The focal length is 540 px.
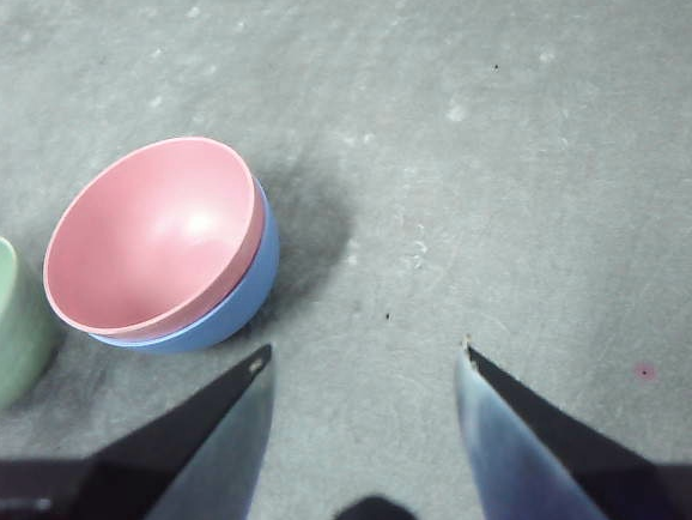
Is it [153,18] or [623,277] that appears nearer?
[623,277]

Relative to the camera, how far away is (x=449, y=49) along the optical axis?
0.481m

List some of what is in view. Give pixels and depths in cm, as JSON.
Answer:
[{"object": "red bowl", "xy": [153, 233], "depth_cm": 42.1}]

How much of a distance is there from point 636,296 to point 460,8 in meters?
0.321

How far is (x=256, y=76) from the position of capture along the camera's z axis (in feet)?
1.785

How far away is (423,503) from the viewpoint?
0.311m

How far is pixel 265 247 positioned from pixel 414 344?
4.60 inches

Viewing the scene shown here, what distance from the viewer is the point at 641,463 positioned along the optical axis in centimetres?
7.8

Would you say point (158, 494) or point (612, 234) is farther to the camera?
point (612, 234)

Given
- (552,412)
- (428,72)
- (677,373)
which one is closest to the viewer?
(552,412)

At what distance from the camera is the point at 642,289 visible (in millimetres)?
327

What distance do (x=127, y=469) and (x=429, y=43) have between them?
0.493 meters

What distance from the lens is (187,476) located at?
81 mm

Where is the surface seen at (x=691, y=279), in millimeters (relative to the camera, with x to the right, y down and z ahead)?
(209, 12, 321)

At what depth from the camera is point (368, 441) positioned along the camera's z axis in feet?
1.104

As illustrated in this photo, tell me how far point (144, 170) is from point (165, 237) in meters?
0.056

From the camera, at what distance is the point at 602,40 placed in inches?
17.03

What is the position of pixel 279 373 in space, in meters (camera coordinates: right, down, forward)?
(-0.046, 0.079, 0.377)
